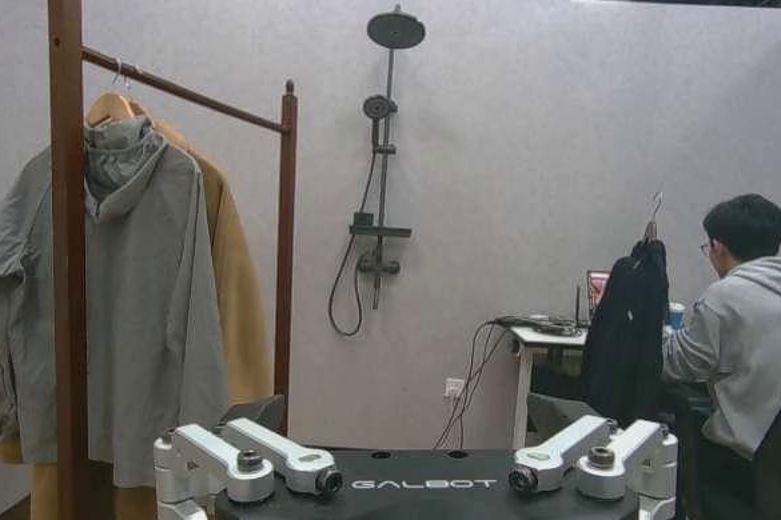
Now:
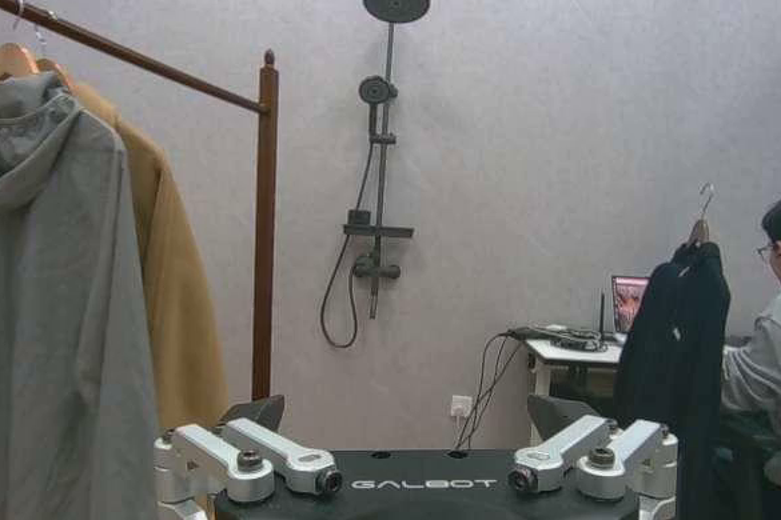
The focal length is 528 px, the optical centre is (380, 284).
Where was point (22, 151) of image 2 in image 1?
[126, 173]
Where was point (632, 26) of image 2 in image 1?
[605, 48]
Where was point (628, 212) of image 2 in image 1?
[603, 214]
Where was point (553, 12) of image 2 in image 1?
[535, 36]
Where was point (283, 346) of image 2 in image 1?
[295, 334]
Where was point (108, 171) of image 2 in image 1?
[189, 188]
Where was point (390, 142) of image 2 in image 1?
[391, 152]
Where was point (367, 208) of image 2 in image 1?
[370, 211]
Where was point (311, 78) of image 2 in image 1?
[320, 94]
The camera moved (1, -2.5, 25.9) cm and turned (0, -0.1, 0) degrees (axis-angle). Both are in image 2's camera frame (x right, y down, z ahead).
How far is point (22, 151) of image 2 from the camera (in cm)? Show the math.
Match in image 1: (126, 173)
Lens distortion: small
Without the rotation = (126, 173) rotated by (0, 0.1, 0) degrees = (127, 173)
Shift in x = 127 - 22 = 105 px
Pixels from centre = 127 - 380 = -253 px
Depth = (focal length · move right - pixels from centre · move ahead) / shift = (528 · 1 - (-253) · 25.9) / 105 = (528 - (-6552.7)) / 105 = 7080.7 / 105 = 67.4 cm
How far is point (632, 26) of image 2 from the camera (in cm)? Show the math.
Match in image 1: (605, 48)
Lens distortion: small
Without the rotation = (605, 48) rotated by (0, 0.1, 0) degrees = (606, 48)
Shift in x = 606 - 632 = -26 px
Pixels from centre = 606 - 380 = 226 px
Depth = (focal length · move right - pixels from centre · move ahead) / shift = (528 · 1 - 226 · 25.9) / (-26) = (528 - 5853.4) / (-26) = -5325.4 / (-26) = 204.8 cm
